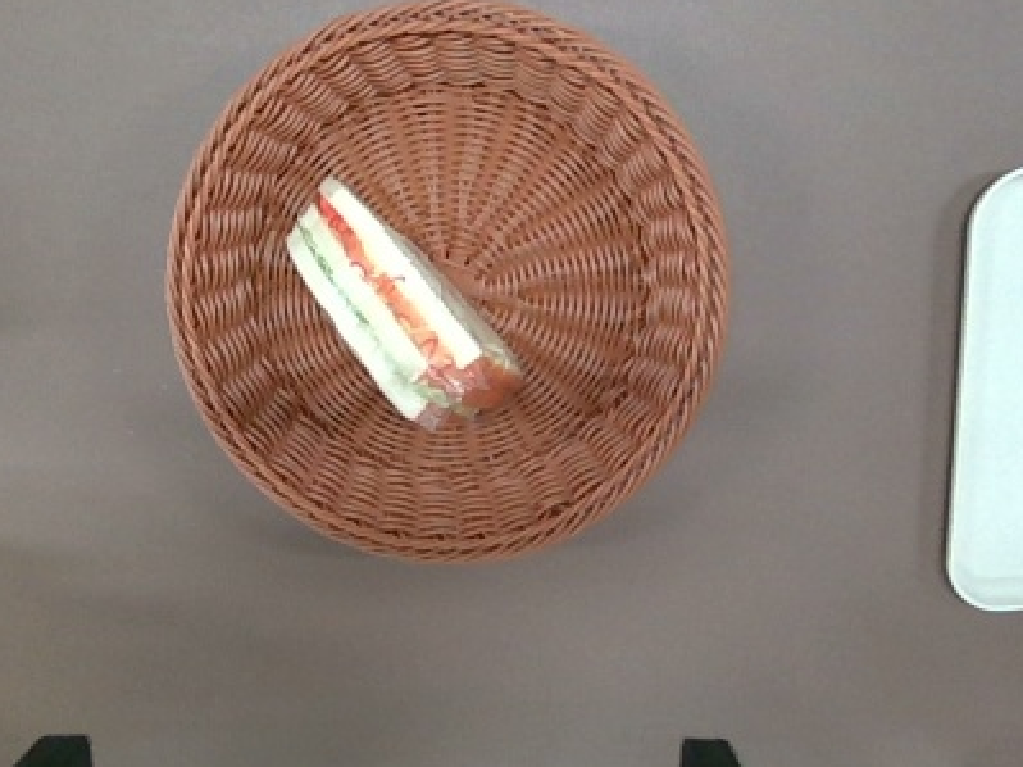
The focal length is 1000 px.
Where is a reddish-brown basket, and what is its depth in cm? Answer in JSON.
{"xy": [493, 132], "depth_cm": 53.8}
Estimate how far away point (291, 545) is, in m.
0.616
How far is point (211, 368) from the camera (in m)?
0.537
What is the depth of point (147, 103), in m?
0.551
